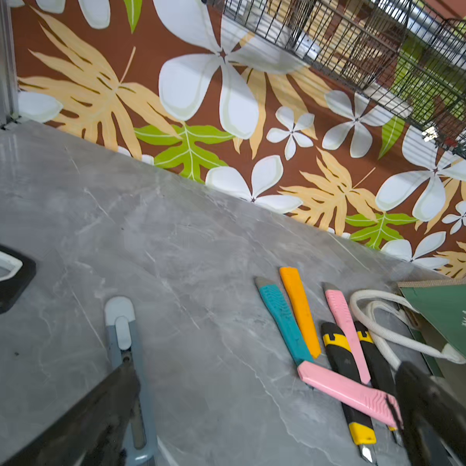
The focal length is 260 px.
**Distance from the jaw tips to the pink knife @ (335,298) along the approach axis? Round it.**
29 cm

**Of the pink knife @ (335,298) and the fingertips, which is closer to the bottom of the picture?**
the fingertips

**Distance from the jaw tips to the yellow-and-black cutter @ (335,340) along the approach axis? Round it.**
21 cm

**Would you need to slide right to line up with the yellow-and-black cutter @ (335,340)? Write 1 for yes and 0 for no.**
1

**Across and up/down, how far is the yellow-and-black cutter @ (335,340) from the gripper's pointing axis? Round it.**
right by 10 cm / down by 22 cm

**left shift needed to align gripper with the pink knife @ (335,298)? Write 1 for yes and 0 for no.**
0

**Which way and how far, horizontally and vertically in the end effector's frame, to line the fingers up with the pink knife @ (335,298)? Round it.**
right by 12 cm / down by 21 cm

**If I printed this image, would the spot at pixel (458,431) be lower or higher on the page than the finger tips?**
lower

